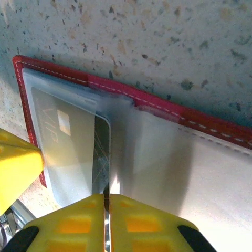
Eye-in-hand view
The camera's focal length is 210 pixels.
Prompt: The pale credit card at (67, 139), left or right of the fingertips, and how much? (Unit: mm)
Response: 20 mm to the left.

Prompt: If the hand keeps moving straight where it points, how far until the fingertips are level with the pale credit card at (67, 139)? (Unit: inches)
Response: Looks like 0.8 in.

